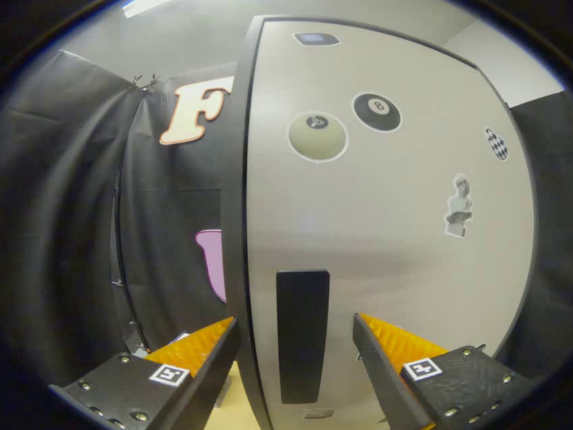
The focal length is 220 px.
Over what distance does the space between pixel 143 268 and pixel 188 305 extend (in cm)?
9.3

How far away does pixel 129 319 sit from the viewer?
26.3 centimetres

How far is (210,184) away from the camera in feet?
0.860

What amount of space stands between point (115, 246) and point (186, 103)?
269 millimetres

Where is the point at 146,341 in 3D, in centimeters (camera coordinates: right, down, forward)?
(-25.2, 24.3, 26.3)

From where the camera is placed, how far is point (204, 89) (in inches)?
10.42

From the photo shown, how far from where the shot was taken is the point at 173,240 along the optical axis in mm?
266

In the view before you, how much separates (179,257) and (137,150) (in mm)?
203

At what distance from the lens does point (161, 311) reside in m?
0.264

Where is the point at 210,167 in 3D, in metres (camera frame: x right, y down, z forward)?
(-0.096, -0.069, 0.262)

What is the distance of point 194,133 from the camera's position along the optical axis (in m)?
0.264

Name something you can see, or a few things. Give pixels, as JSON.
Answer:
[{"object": "tall black rectangular handle", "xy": [302, 336]}, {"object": "pale ball sticker", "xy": [317, 136]}, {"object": "black billiard-ball sticker", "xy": [377, 112]}, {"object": "cabinet door", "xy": [393, 251]}]

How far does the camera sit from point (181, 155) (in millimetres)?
267

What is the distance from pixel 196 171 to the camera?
264mm

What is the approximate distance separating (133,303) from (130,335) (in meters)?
0.092
